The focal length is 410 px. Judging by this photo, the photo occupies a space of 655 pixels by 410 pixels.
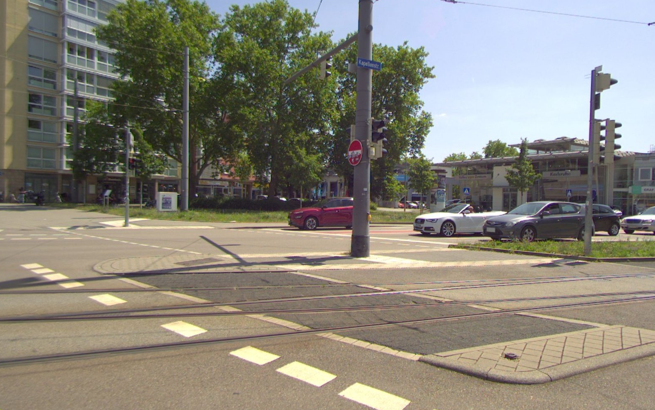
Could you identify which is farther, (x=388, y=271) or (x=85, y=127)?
(x=85, y=127)

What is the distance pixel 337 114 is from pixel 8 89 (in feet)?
108

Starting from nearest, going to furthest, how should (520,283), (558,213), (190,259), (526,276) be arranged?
(520,283) → (526,276) → (190,259) → (558,213)

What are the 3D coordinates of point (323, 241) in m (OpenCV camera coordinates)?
(-0.12, 1.07, 12.64)

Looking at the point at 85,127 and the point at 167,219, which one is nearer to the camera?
the point at 167,219

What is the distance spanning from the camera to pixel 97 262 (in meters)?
7.88

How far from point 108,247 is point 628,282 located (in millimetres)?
11123

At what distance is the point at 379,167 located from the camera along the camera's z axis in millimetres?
45233

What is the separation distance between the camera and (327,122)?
4111 cm

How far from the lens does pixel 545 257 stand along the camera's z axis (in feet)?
31.8

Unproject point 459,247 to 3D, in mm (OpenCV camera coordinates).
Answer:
(3717, 1145, 11250)

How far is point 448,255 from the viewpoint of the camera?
9.76 m

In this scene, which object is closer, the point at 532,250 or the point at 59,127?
the point at 532,250

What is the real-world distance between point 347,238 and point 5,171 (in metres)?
43.6

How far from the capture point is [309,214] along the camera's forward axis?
1968cm

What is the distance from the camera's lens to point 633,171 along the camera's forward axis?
4936 centimetres

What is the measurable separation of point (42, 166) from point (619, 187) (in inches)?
2552

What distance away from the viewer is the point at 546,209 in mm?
14594

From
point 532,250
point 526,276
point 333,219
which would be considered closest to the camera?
point 526,276

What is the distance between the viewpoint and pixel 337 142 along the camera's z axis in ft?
143

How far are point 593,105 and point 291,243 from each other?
886cm

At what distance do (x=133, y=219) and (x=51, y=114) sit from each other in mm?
32868

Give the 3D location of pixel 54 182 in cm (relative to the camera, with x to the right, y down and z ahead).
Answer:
(-2939, -238, 4556)
